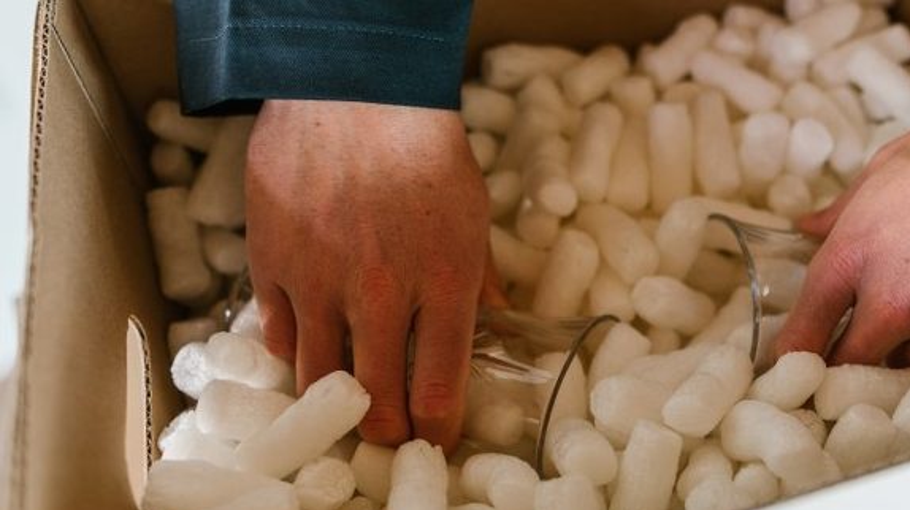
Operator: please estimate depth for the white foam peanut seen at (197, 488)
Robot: 57.1 cm
